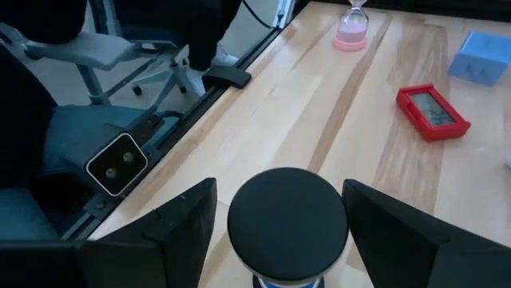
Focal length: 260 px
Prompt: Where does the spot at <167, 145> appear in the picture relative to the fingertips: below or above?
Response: above

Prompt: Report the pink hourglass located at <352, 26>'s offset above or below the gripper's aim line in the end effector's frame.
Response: up 8.2 cm

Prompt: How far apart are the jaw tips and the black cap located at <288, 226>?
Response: ~2.2 cm

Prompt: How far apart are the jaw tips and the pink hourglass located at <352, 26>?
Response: ~30.3 cm

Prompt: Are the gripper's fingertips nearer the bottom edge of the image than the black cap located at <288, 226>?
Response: no

